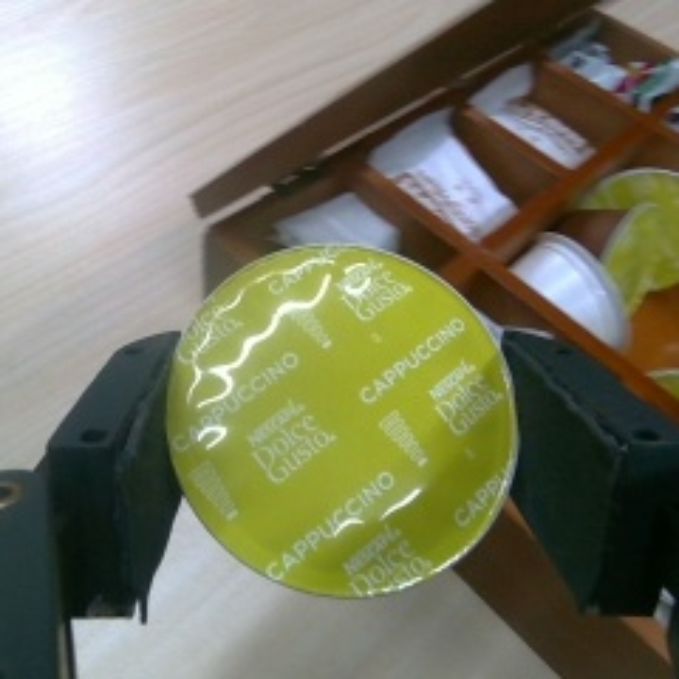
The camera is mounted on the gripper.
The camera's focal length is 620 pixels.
the round yellow-green foil-topped coffee capsule near (343,408)_width:
46 mm.
